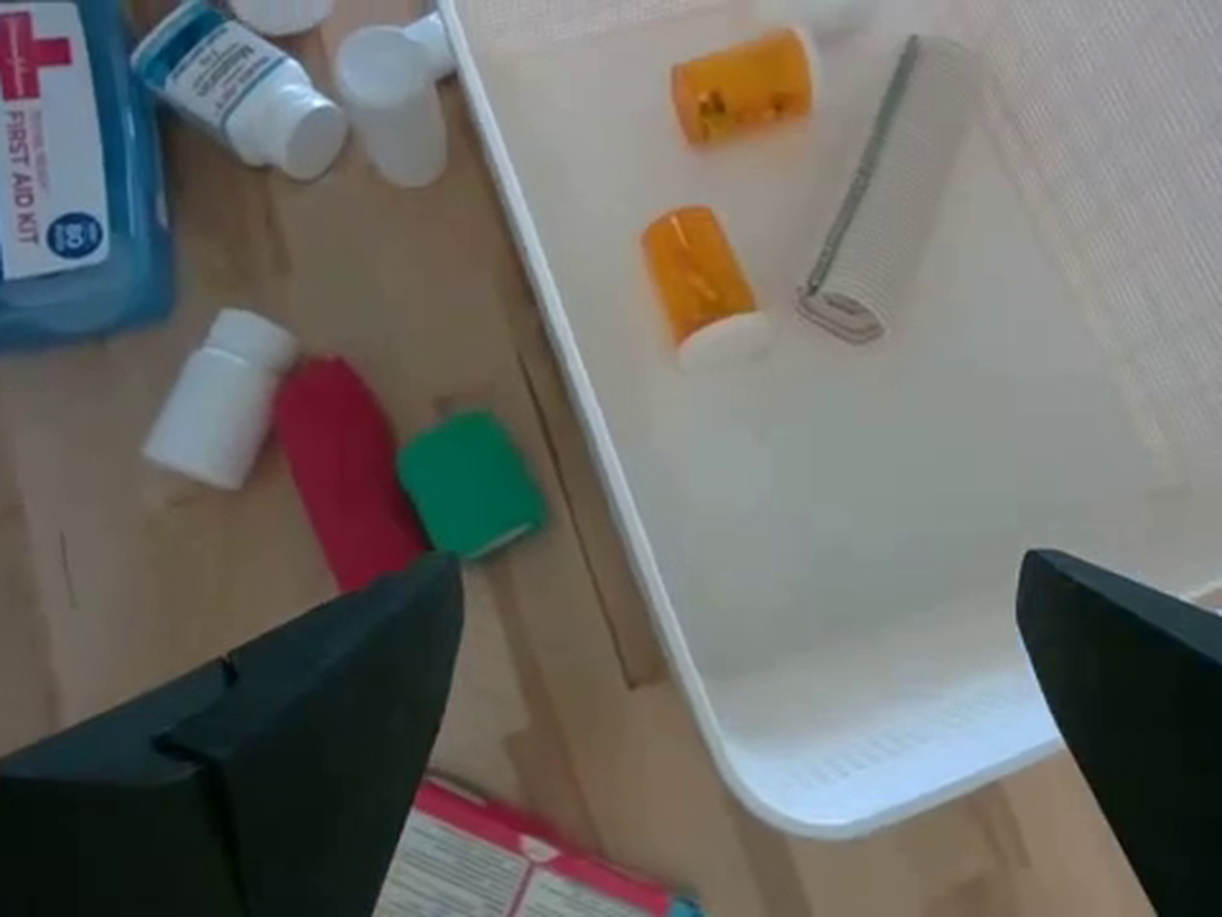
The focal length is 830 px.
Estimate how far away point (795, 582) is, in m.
0.380
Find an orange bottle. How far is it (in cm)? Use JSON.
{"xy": [744, 87], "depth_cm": 40.6}
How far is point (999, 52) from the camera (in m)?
0.423
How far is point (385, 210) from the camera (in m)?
0.408
